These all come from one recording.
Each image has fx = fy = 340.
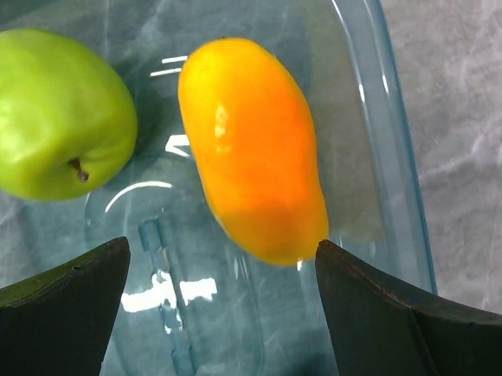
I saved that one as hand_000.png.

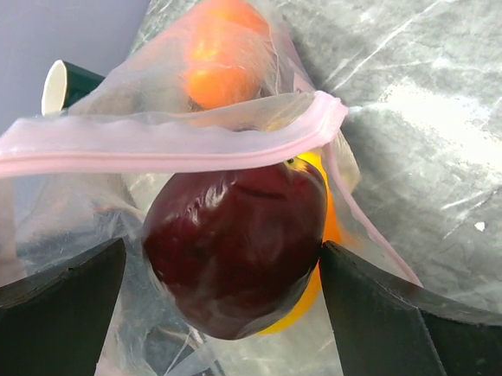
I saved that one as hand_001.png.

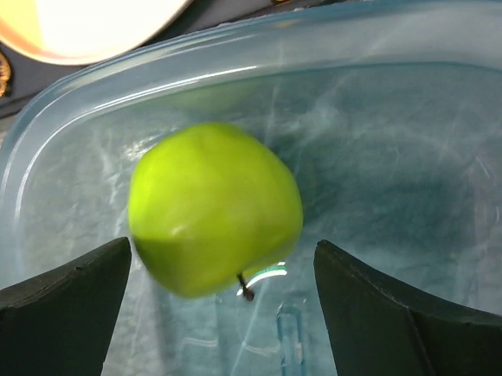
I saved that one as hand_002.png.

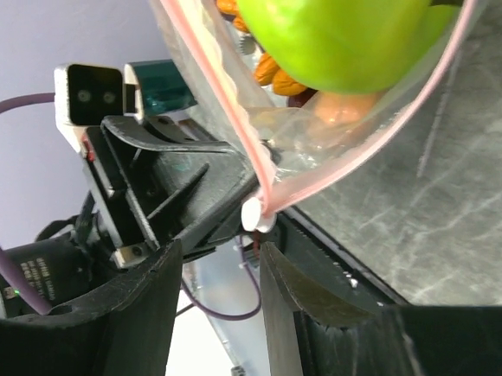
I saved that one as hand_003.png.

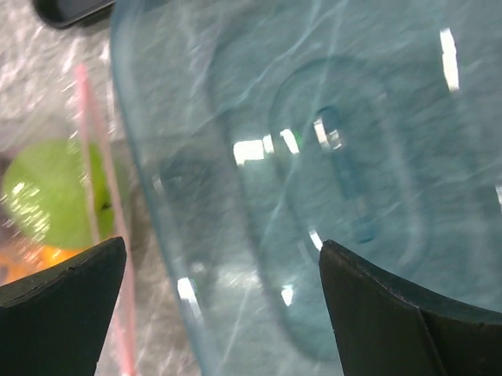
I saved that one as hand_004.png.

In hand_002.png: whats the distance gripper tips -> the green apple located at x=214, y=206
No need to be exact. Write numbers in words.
three centimetres
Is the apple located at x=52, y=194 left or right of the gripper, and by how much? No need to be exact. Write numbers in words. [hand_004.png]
left eleven centimetres
